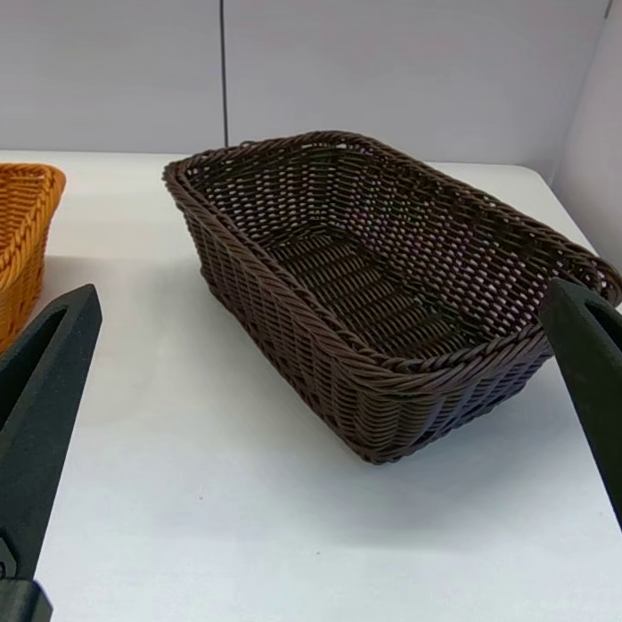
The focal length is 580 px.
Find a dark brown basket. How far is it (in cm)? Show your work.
Location: (378, 273)
Edge pixels: (262, 350), (455, 179)
Size in pixels = sqrt((455 - 262)^2 + (350 - 179)^2) = 258 px
True size ≈ 19.0 cm
Depth = focal length * true size / size in pixels = 580 * 19.0 / 258 = 42.7 cm
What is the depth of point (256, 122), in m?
0.646
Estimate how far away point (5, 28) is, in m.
0.601
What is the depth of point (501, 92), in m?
0.602
